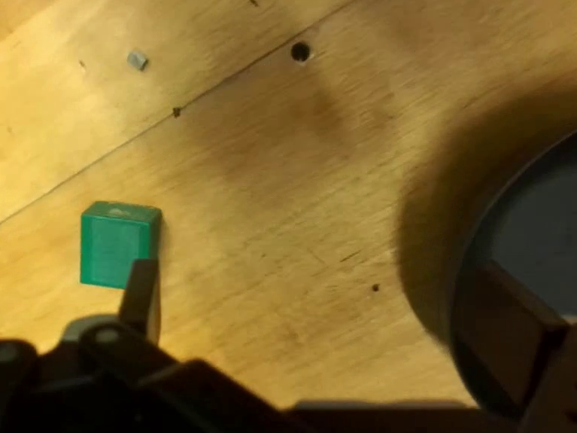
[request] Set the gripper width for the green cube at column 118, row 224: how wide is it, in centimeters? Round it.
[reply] 4 centimeters
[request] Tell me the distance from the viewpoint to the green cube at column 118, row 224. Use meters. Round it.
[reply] 0.27 meters
